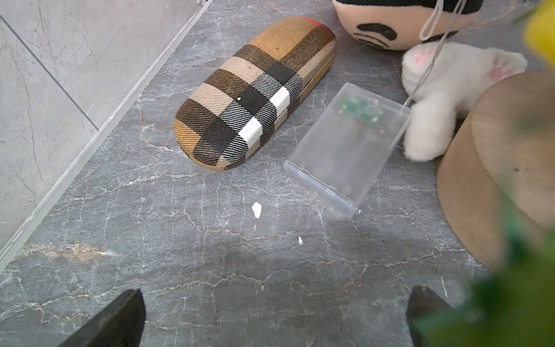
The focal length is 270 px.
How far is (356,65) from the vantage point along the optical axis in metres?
0.242

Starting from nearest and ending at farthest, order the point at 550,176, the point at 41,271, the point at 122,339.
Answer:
the point at 122,339
the point at 550,176
the point at 41,271

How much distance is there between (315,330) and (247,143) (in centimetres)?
10.8

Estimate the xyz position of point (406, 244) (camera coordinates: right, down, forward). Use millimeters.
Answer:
(73, 37, 157)

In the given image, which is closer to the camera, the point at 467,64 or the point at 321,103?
the point at 467,64

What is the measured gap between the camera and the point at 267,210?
177 mm

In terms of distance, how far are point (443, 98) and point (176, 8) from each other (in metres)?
0.380

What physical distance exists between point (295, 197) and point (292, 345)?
0.077 metres

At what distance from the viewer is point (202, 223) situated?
0.178 m

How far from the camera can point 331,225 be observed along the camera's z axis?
0.168 metres

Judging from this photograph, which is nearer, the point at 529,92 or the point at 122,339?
the point at 122,339

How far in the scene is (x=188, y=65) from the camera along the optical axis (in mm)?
275

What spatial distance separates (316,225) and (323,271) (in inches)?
1.00

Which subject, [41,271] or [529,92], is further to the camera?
[41,271]

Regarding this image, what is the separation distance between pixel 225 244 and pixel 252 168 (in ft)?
0.177

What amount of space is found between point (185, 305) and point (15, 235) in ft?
0.690

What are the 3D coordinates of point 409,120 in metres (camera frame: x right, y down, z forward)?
(0.089, -0.034, 0.182)

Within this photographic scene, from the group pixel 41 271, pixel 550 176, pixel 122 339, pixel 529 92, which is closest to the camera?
pixel 122 339

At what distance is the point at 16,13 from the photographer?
214 millimetres

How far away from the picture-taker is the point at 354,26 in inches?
8.35

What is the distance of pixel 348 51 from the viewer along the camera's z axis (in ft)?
0.832

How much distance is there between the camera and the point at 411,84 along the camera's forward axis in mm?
190

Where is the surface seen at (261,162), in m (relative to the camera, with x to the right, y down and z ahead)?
(-0.012, -0.008, 0.199)
